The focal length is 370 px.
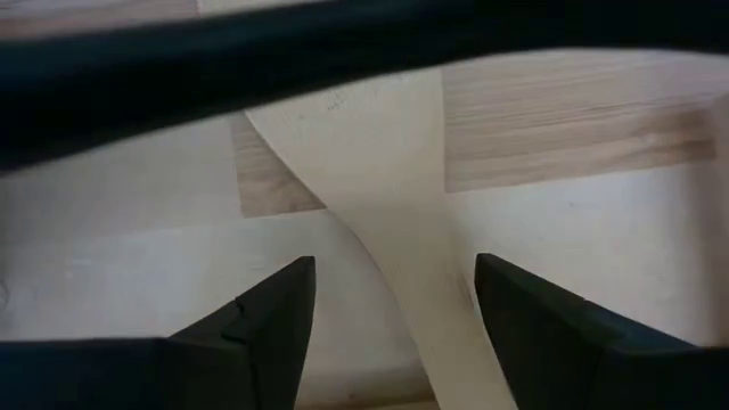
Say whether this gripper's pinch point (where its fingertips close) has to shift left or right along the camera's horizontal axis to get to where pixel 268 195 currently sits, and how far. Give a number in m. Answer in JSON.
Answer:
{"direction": "left", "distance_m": 0.038}

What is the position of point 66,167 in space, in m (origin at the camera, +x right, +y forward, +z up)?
(-0.086, 0.104, 0.012)

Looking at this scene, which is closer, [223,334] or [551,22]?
[223,334]

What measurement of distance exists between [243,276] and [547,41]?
4.55 inches

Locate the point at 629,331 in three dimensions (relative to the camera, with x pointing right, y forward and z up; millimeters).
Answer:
(45, 63, -21)

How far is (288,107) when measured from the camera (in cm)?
10.0

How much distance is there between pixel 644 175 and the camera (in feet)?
0.39

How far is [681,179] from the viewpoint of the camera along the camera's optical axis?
0.12 meters

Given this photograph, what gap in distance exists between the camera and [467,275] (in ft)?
0.36

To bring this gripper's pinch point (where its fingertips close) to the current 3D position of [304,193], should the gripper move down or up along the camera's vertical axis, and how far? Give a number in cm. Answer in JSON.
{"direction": "up", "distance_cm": 2.3}

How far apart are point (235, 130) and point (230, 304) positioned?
0.05 metres

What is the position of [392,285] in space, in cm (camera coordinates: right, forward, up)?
(0.7, 10.8, -2.2)

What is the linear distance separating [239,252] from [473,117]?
0.08 meters

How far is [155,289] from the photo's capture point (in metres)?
0.11

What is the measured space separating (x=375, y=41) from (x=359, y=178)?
0.125ft

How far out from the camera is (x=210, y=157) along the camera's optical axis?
0.338ft

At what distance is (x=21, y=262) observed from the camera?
0.350ft

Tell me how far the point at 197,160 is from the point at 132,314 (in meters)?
0.05

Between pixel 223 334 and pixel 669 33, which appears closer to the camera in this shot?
pixel 223 334

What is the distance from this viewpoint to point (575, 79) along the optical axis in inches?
4.38

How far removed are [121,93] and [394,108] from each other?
7.5 centimetres

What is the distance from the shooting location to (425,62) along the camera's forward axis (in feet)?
0.34

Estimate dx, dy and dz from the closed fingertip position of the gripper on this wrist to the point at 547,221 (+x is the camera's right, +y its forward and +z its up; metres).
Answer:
(0.048, 0.008, 0.015)

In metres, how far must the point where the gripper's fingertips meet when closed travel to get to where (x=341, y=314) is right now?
0.02
